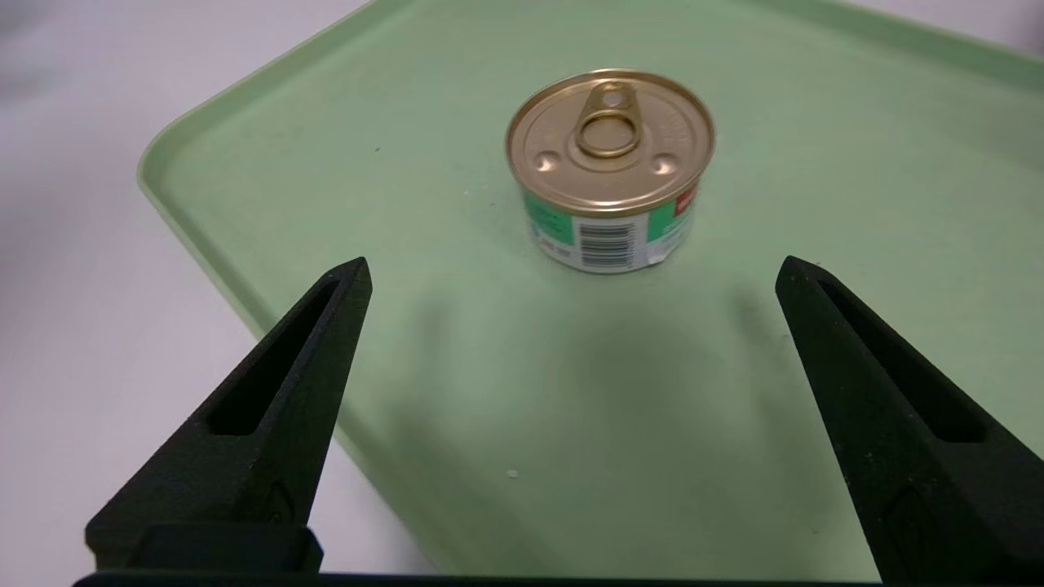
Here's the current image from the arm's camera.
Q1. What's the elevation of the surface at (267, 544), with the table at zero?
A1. about 3.8 in

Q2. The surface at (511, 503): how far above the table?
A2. about 0.0 in

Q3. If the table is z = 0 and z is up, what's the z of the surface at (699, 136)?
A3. about 1.4 in

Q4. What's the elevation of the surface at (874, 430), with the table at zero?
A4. about 2.7 in

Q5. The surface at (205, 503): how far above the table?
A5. about 3.7 in

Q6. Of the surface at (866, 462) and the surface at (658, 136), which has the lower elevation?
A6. the surface at (658, 136)

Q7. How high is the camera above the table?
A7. about 6.1 in

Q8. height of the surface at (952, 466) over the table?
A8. about 3.1 in

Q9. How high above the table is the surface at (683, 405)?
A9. about 0.0 in

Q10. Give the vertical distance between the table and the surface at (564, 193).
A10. about 1.4 in

